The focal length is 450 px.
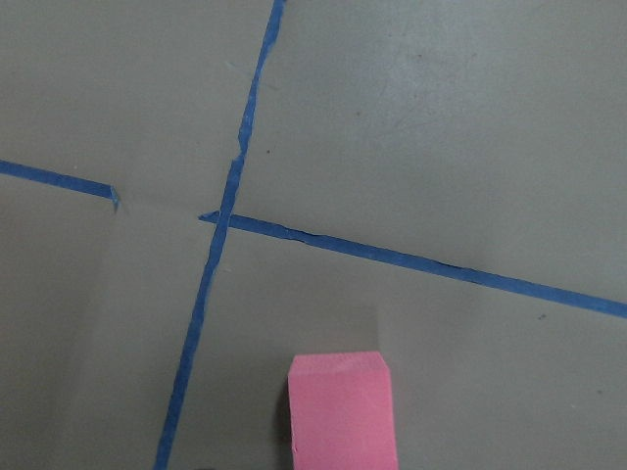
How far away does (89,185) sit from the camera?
34.6 centimetres

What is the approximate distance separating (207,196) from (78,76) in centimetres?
14.1

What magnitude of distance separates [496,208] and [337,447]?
0.20 metres

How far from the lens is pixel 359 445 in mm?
257

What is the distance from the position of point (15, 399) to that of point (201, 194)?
205mm

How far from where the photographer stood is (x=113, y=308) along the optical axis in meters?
0.34

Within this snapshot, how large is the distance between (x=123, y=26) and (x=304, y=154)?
17.7 centimetres

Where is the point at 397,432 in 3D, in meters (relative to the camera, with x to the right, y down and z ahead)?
(0.058, 0.141, 0.321)

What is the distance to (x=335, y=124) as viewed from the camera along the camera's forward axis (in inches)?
13.51

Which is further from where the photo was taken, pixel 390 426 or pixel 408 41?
pixel 408 41

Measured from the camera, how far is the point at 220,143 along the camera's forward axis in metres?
0.34

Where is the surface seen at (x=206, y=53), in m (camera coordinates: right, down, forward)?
(-0.084, -0.140, 0.353)

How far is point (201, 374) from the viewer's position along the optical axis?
0.33 metres

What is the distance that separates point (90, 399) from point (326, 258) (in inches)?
7.93

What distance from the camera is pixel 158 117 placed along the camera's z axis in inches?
13.74

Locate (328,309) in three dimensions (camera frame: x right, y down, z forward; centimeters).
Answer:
(1.0, 5.6, 33.1)

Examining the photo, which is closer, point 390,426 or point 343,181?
point 390,426

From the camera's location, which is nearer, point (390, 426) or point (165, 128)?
point (390, 426)

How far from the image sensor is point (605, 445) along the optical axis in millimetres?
315

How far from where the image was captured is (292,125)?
344 millimetres

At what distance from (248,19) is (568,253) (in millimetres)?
299
